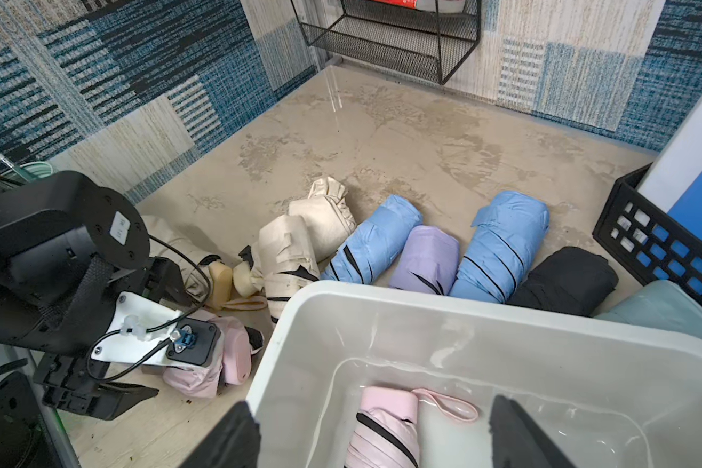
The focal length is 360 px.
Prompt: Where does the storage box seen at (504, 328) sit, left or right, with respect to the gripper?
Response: Right.

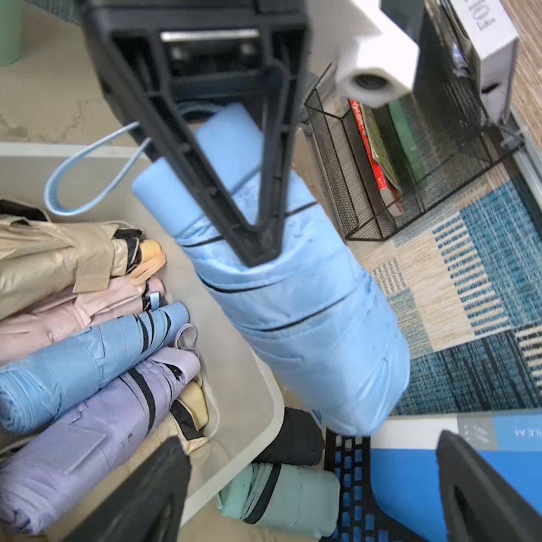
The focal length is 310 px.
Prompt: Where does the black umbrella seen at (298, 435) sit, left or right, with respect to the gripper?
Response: Left.

